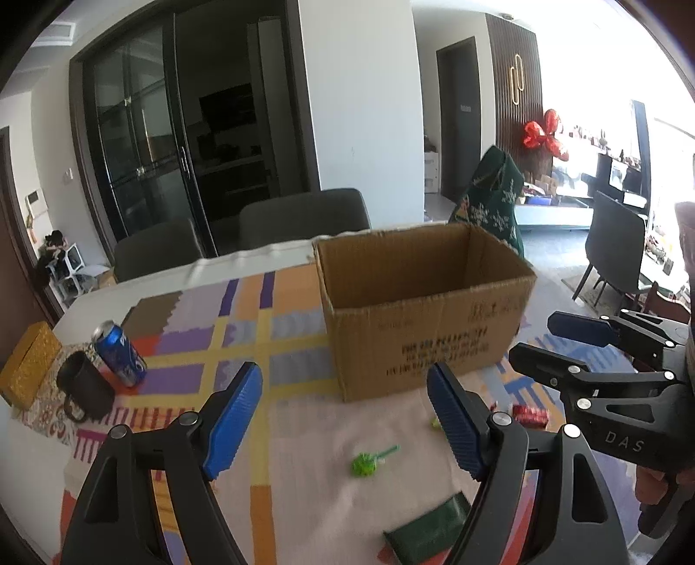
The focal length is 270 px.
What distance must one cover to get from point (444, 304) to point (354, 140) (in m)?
1.239

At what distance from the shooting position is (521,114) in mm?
1643

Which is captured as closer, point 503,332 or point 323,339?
point 503,332

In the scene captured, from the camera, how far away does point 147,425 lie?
0.879 ft

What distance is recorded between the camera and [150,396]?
310 mm

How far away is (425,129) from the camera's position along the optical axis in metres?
3.136

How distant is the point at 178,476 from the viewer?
1.87 inches

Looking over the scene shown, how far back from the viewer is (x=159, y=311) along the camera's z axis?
1.616 feet

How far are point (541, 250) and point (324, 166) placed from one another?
6.582ft

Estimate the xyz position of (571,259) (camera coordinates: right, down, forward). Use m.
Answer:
(2.065, -0.331, 1.762)

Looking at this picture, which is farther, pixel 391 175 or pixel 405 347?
pixel 391 175

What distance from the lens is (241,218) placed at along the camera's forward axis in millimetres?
673

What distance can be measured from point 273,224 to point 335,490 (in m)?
0.637

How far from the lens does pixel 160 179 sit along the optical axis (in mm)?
1196

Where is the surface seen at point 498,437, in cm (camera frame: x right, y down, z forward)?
(4.7, 4.3, 6.3)

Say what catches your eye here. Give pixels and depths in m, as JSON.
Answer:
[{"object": "counter", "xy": [278, 434], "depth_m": 0.270}]

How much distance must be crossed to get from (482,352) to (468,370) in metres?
0.036

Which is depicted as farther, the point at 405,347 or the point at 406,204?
the point at 406,204
